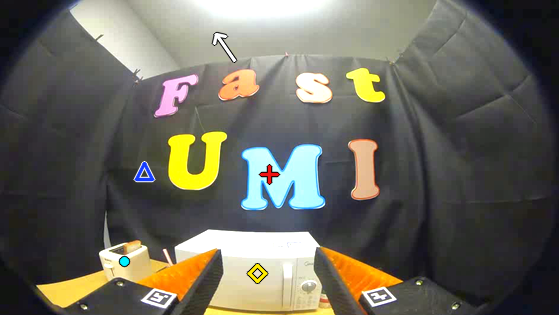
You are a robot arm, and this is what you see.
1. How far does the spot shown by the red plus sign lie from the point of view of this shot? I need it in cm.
81 centimetres
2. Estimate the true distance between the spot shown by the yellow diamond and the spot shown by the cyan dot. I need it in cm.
43 centimetres
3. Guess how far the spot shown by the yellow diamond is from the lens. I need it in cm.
38 centimetres
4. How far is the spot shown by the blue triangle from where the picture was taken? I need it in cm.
82 centimetres
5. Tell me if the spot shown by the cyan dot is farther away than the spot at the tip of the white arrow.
no
